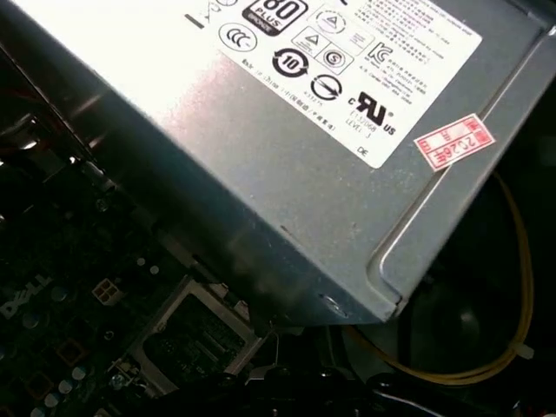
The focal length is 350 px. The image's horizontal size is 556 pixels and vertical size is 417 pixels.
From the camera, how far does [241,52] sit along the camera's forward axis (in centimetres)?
6.4

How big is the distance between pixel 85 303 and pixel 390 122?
17.6cm

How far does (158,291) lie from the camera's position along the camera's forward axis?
7.18 inches

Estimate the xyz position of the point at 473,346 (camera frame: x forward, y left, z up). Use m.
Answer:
(0.202, -0.117, -0.079)

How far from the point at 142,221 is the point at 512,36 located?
18.2cm

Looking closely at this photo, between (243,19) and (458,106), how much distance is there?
0.045 metres

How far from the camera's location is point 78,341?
169mm

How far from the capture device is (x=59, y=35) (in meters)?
0.062

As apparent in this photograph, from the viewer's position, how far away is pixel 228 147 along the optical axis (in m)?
0.058

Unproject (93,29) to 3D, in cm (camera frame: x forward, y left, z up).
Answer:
(6.3, 3.4, 3.4)

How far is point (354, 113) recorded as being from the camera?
0.205ft

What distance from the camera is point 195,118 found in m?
0.059

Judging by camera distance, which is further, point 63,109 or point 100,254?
point 100,254

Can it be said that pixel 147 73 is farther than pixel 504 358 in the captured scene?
No

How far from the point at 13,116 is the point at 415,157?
0.178 meters

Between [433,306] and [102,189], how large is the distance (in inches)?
8.23

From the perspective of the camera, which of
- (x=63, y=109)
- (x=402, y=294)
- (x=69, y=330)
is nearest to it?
(x=402, y=294)

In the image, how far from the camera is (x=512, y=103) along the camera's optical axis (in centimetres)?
6.8

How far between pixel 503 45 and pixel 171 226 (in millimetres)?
149

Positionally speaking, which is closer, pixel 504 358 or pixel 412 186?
pixel 412 186

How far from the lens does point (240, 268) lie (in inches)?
4.47

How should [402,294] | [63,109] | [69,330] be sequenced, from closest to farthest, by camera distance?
[402,294] < [63,109] < [69,330]

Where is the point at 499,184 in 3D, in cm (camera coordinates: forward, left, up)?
(13.4, -8.8, 1.1)
